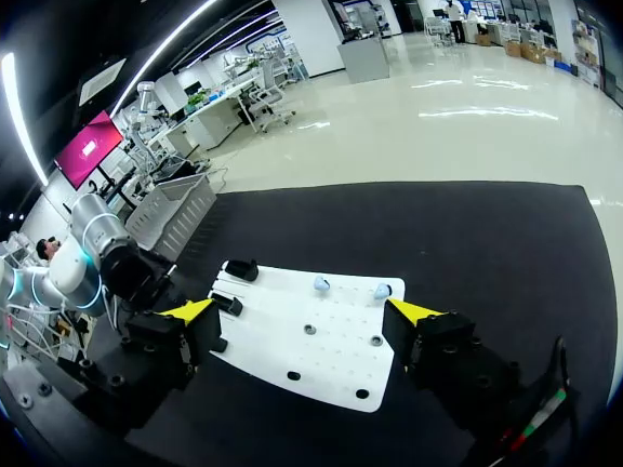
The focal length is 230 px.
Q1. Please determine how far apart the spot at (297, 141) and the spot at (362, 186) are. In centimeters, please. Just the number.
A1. 234.8

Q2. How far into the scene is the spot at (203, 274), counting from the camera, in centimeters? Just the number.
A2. 39.8

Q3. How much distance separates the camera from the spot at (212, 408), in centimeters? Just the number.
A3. 22.4

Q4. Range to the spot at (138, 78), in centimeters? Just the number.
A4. 336.3

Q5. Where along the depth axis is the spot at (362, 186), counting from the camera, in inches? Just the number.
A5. 15.2

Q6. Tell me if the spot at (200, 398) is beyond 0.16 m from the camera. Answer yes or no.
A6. yes

